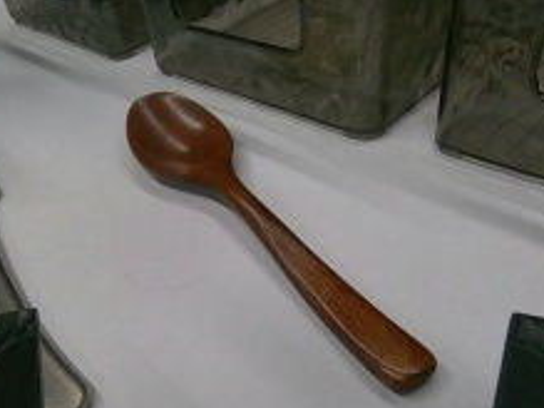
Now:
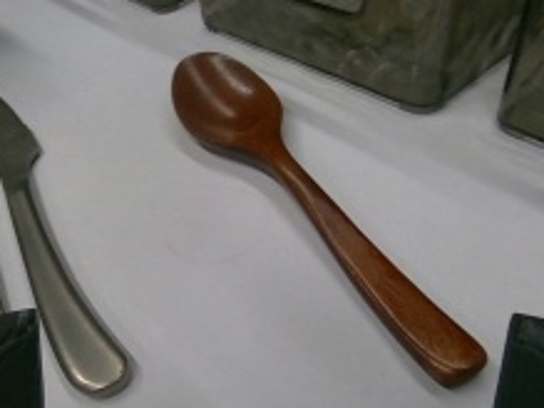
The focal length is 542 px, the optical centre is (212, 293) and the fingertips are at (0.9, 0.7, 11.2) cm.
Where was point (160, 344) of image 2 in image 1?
[120, 371]
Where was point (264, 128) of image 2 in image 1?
[216, 160]
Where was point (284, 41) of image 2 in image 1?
[233, 79]
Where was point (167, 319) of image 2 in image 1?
[126, 346]
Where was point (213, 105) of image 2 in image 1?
[167, 141]
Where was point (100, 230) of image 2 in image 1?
[59, 265]
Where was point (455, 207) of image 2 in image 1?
[400, 223]
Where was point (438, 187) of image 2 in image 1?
[383, 206]
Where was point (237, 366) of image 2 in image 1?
[196, 387]
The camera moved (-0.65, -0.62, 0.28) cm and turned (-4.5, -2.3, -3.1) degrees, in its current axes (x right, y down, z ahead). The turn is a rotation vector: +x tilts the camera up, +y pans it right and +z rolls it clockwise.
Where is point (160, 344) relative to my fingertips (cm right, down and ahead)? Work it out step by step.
Match in image 1: (120, 371)
Lens distortion: small
With the camera's turn undone = (120, 371) rotated by (4.5, 2.3, 3.1) degrees = (140, 323)
Shift in y = 323 - 344 = -21 px
Pixels from centre = 323 - 293 = 30 px
Depth = (focal length * move down - pixels from centre * move ahead) / shift = (542 * (-0.62) - 30 * 0.28) / (-21) = (-336.04 - 8.4) / (-21) = -344.44 / (-21) = 16.4 cm
Right of the camera = (x - centre x) * depth / focal length = (160 - 212) * 16.4 / 542 = -1.6 cm
Down from the camera = (y - centre y) * depth / focal length = (344 - 293) * 16.4 / 542 = 1.5 cm
Offset = (right, down, depth) - fingertips = (-1.6, 1.5, 16.4) - (0.9, 0.7, 11.2) = (-2.5, 0.8, 5.2) cm
Between the fingers? no
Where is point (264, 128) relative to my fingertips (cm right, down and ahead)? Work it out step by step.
Match in image 1: (216, 160)
Lens distortion: small
With the camera's turn undone = (216, 160) rotated by (4.5, 2.3, 3.1) degrees = (247, 115)
Shift in x = 247 - 264 = -17 px
Pixels from centre = 247 - 212 = 35 px
Depth = (focal length * move right - pixels from centre * move ahead) / shift = (542 * (-0.65) - 35 * 0.28) / (-17) = (-352.3 - 9.8) / (-17) = -362.1 / (-17) = 21.3 cm
Right of the camera = (x - centre x) * depth / focal length = (264 - 212) * 21.3 / 542 = 2.0 cm
Down from the camera = (y - centre y) * depth / focal length = (128 - 293) * 21.3 / 542 = -6.5 cm
Offset = (right, down, depth) - fingertips = (2.0, -6.5, 21.3) - (0.9, 0.7, 11.2) = (1.1, -7.2, 10.1) cm
Between the fingers? no
